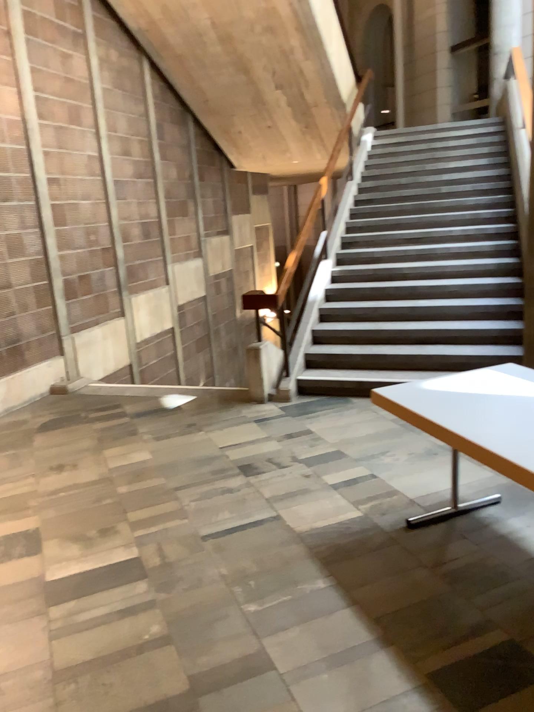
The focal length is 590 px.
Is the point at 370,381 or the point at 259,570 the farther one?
the point at 370,381

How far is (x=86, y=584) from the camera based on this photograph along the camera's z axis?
2699 millimetres

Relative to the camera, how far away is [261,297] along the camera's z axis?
4.98 metres

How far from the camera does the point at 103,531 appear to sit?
315 cm

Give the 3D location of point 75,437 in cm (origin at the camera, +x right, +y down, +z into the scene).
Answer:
(-147, 68, 452)

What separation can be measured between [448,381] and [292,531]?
1.10m

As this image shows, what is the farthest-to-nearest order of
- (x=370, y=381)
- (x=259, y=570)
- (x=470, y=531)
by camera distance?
(x=370, y=381) > (x=470, y=531) > (x=259, y=570)

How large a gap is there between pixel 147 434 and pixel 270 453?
1.06 metres

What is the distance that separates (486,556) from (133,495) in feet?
6.55

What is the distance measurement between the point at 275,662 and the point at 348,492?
134cm

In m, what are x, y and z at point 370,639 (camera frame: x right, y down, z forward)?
(0.40, 1.11, 2.23)

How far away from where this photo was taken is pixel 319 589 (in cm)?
254

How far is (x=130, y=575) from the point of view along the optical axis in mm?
2734

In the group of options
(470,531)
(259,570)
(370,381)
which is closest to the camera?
(259,570)

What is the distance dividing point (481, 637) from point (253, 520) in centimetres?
130

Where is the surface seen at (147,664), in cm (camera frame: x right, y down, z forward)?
(-44, 118, 219)

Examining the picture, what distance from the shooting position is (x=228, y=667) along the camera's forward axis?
2156 mm

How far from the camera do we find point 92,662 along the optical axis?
2.23 meters

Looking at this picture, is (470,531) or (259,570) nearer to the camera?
(259,570)

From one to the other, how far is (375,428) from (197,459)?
4.27 feet

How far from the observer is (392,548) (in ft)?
9.20

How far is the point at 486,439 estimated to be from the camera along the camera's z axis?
7.29 ft
